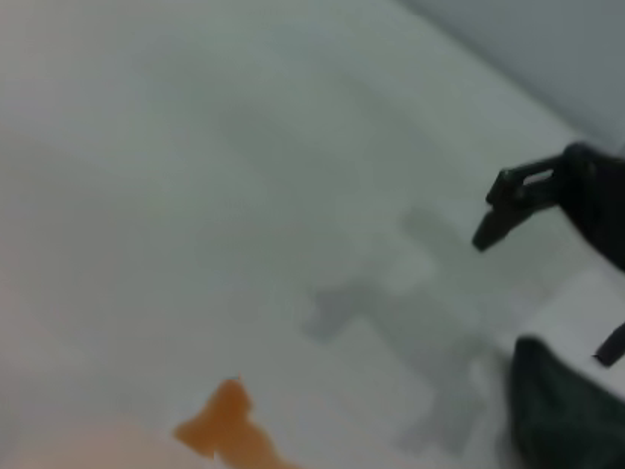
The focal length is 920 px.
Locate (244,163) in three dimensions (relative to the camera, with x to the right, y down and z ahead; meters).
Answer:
(-0.039, -0.042, 0.535)

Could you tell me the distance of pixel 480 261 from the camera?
590 millimetres

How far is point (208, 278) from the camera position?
1.472ft

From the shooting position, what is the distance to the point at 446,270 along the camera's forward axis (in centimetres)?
56.3

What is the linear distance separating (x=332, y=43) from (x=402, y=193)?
172 mm

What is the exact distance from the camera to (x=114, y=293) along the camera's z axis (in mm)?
411

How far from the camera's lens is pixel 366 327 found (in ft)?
1.59

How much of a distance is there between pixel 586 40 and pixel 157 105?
1.560 feet

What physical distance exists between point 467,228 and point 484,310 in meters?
0.08

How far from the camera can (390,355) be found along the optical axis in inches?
18.81

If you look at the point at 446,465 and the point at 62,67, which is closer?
the point at 446,465

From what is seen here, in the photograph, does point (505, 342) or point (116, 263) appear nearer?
point (116, 263)

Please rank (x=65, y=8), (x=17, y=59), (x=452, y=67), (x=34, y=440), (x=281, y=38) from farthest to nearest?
(x=452, y=67), (x=281, y=38), (x=65, y=8), (x=17, y=59), (x=34, y=440)

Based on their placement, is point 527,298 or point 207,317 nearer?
point 207,317

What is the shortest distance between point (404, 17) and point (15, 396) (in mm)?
583

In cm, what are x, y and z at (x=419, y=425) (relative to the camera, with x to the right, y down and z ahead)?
(5.1, 9.2, 45.2)

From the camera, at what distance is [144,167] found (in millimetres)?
484

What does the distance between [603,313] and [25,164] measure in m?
0.39

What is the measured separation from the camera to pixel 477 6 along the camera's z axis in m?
0.88

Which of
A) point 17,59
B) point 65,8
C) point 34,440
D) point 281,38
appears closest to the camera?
point 34,440

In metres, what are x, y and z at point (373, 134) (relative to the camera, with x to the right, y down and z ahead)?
(0.043, -0.070, 0.641)

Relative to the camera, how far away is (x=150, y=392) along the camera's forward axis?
38.3cm

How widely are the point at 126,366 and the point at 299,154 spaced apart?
226 mm
